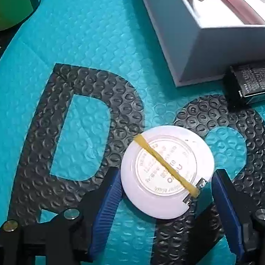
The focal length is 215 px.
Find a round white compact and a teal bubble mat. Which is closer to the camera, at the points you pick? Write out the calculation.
Round white compact: pixel (167, 177), depth ≈ 11.5 cm
Teal bubble mat: pixel (96, 20), depth ≈ 16.8 cm
Depths: 11.5 < 16.8
Answer: round white compact
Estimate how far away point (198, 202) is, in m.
0.126
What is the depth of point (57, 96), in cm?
13.9
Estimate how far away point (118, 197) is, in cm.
11.1
